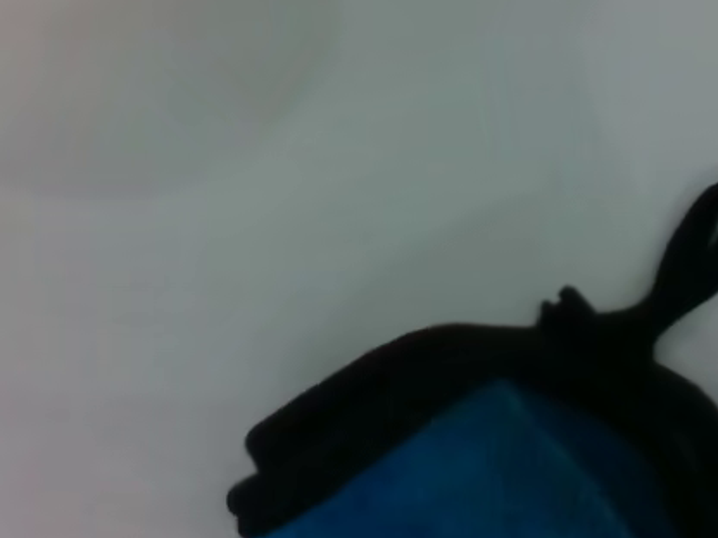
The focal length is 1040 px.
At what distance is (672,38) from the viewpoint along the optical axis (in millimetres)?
228

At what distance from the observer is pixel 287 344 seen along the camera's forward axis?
205 mm

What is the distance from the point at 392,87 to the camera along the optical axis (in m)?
0.218

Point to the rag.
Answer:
[515,535]

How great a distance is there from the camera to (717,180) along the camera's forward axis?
0.733 ft

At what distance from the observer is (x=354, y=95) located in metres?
0.217

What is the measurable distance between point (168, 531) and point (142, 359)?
0.032 m

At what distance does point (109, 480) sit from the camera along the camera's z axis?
19.6cm

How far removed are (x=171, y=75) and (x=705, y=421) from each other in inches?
5.06

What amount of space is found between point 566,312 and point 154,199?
0.281 ft

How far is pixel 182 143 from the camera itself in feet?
0.691

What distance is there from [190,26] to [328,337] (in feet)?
0.228

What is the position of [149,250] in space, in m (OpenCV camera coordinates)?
(-0.040, -0.004, 0.205)

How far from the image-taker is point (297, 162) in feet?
0.698

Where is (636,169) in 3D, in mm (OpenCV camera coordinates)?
(60, -21, 222)
